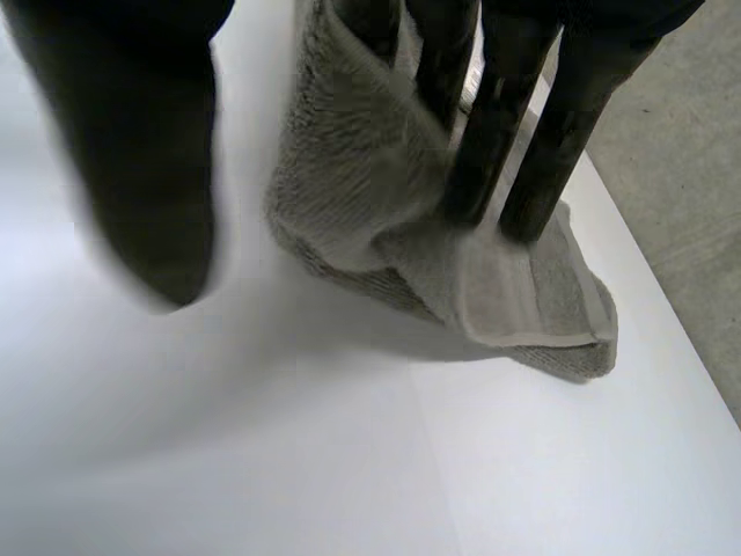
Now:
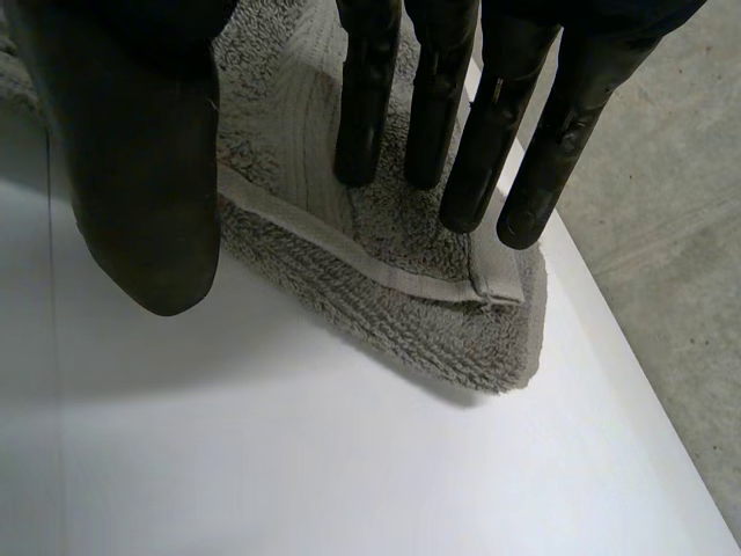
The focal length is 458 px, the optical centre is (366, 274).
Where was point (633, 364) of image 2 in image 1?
[681, 337]
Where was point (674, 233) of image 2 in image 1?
[719, 232]
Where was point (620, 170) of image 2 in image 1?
[673, 181]
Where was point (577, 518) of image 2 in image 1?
[603, 420]
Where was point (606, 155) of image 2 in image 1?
[662, 169]
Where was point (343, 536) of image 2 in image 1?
[481, 398]
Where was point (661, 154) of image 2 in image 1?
[709, 168]
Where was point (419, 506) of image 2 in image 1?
[512, 394]
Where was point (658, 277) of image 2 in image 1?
[705, 268]
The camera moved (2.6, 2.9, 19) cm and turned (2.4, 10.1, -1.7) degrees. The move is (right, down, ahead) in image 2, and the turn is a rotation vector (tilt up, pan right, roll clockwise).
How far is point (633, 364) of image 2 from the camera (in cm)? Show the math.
In image 1: (681, 337)
Lens distortion: small
Without the rotation = (681, 337) rotated by (-2.4, -10.1, 1.7) degrees = (574, 357)
Shift in x = 574 - 633 = -59 px
Pixels from centre = 574 - 366 = 208 px
Depth = (focal length * move right - pixels from centre * move ahead) / shift = (458 * 2.6 - 208 * 19) / (-59) = (1190.8 - 3952) / (-59) = -2761.2 / (-59) = 46.8 cm
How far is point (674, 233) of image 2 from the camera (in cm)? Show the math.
In image 1: (719, 232)
Lens distortion: small
Without the rotation = (719, 232) rotated by (-2.4, -10.1, 1.7) degrees = (605, 263)
Shift in x = 605 - 674 = -69 px
Pixels from centre = 605 - 366 = 239 px
Depth = (focal length * move right - pixels from centre * move ahead) / shift = (458 * 2.6 - 239 * 19) / (-69) = (1190.8 - 4541) / (-69) = -3350.2 / (-69) = 48.6 cm
